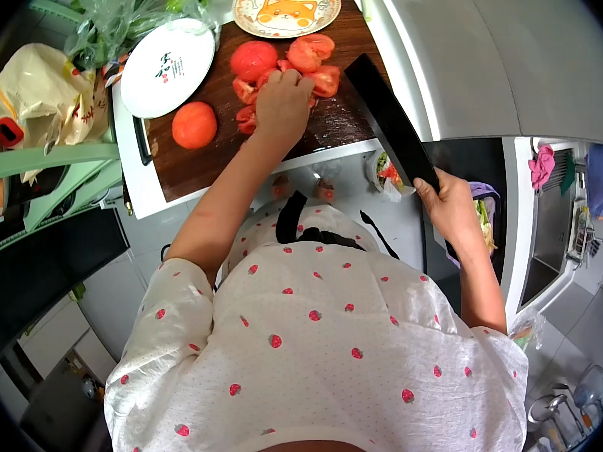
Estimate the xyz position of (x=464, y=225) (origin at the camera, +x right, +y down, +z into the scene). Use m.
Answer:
(0.182, 0.000, 0.212)

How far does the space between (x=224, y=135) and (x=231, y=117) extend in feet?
0.10

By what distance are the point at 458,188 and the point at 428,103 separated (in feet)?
0.66

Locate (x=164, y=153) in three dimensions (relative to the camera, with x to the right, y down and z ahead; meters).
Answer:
(-0.244, -0.128, 0.346)

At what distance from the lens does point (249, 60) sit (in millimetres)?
266

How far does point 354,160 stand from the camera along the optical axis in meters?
1.14

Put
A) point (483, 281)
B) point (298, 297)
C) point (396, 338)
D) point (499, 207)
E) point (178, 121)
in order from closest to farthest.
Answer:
point (396, 338), point (298, 297), point (483, 281), point (178, 121), point (499, 207)

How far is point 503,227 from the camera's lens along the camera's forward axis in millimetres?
508

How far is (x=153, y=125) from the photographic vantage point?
32.5 cm

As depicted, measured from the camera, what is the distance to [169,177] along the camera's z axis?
35.8 cm

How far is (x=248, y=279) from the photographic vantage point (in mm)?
194

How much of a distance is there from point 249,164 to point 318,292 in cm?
16.3

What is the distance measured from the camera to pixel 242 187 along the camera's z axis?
264 mm

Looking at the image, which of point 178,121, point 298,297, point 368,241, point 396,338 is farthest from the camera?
point 368,241

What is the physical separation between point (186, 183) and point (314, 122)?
0.24 m

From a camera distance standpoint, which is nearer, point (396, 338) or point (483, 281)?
point (396, 338)

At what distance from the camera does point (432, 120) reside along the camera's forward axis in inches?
12.71

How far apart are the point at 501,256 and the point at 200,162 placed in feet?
2.78

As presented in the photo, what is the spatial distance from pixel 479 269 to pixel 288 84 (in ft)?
1.08

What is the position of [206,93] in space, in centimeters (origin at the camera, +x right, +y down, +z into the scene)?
(-16.0, -22.1, 31.7)

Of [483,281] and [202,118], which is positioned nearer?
[483,281]

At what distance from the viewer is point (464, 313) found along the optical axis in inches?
9.72
